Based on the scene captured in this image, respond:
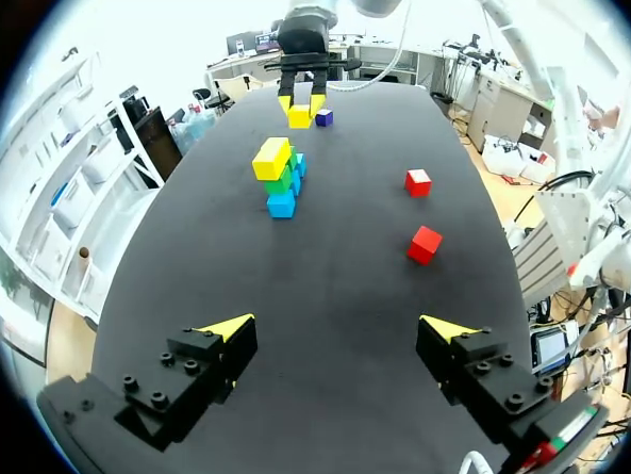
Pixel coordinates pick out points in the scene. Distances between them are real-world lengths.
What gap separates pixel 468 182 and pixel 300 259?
0.327 meters

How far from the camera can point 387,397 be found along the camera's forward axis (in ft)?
0.566

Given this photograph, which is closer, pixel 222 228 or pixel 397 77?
pixel 222 228

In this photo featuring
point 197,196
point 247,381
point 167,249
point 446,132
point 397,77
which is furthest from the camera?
point 397,77

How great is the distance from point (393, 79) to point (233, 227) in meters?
3.020

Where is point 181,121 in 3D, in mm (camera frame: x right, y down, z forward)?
(-1431, -1183, 1810)

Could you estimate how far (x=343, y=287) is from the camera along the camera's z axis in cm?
25.3

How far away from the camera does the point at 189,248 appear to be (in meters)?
0.313

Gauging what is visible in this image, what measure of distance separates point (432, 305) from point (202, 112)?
2.358 metres

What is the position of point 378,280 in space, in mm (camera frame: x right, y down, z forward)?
(73, 51, 252)

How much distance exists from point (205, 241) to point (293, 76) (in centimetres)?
29.5

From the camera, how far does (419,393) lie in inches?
6.63

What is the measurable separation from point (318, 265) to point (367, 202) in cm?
12.4

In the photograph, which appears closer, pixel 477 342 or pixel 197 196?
pixel 477 342

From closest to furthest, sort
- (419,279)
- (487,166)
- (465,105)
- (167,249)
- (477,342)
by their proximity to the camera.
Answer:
1. (477,342)
2. (419,279)
3. (167,249)
4. (487,166)
5. (465,105)

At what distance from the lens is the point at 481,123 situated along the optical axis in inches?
56.08

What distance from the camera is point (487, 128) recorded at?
4.412 feet

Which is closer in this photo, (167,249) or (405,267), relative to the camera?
(405,267)

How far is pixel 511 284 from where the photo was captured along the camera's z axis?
0.701 ft

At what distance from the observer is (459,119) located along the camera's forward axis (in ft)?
6.397

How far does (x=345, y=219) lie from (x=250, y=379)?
23.8 cm

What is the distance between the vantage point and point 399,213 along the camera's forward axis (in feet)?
1.003

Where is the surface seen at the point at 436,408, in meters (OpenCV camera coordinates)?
(0.119, 0.177, 0.153)
